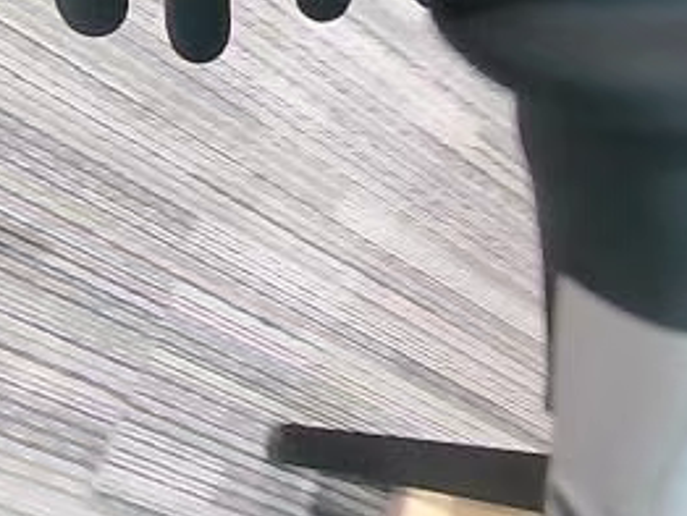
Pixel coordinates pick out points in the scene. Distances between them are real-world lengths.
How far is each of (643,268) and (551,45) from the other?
1.7 centimetres

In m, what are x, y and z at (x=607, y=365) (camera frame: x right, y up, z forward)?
(0.019, -0.008, 0.063)

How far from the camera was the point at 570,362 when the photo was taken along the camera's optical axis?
6.7 centimetres

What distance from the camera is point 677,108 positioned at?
0.047m

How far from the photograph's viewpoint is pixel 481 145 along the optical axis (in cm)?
61.4

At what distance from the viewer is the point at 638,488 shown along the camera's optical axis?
0.224 feet

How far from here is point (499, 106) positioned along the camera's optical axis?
0.630 meters

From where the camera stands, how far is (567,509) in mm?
77

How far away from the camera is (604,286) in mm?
59

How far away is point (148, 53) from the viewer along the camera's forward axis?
18.06 inches

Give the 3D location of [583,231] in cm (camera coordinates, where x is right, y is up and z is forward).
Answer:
(1.6, 0.2, 5.7)

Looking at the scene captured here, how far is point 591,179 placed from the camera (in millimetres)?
54

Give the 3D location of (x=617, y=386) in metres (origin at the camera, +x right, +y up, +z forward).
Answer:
(0.020, -0.009, 0.064)
